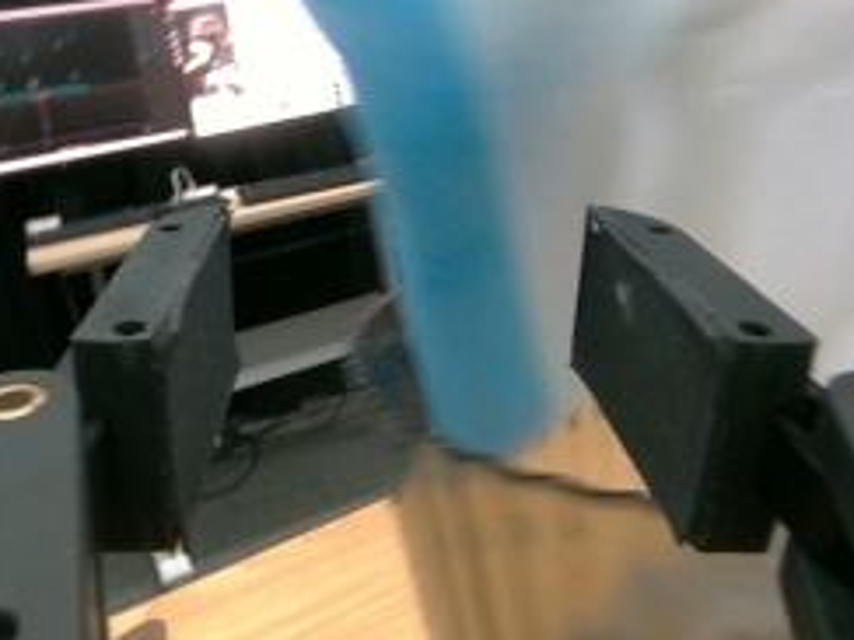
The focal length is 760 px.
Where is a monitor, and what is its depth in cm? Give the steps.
Pixel: (29, 89)
Edge pixels: (21, 9), (50, 167)
Size in pixels = √((50 − 21)² + (167 − 9)²) = 161 px
Physical size ≈ 35.1 cm
Depth = focal length × physical size / size in pixels = 760 × 35.1 / 161 = 165.7 cm
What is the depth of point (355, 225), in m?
2.08
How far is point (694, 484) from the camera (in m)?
0.08
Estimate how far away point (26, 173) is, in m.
1.69
